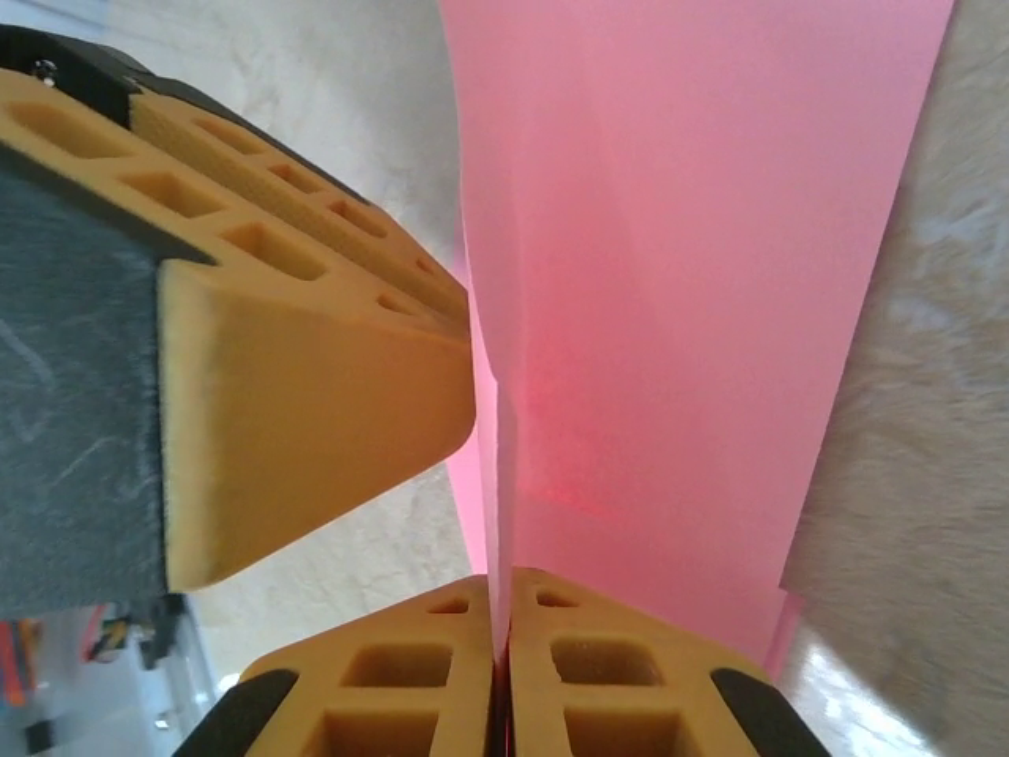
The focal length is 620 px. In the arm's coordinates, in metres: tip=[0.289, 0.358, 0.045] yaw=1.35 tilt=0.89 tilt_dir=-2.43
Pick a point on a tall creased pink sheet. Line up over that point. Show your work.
Tall creased pink sheet: at (681, 164)
Going straight down, the gripper lands at: (630, 556)
Gap right in the image ~ 0.012 m
Gap up in the image ~ 0.070 m
Image right, in the arm's axes = (cos(yaw), sin(yaw)) = (cos(1.35), sin(1.35)) = (0.219, 0.976)
Image up, in the arm's axes = (-sin(yaw), cos(yaw)) = (-0.976, 0.219)
Move = gap right * image right + gap up * image up = 0.012 * (0.219, 0.976) + 0.070 * (-0.976, 0.219) = (-0.066, 0.027) m
Goal = tip + move = (0.289, 0.358) + (-0.066, 0.027) = (0.223, 0.385) m
Length of the move = sqrt((-0.066)**2 + 0.027**2) = 0.071 m
Lined up before moving (within 0.02 m)? 0.071 >= 0.02, so no
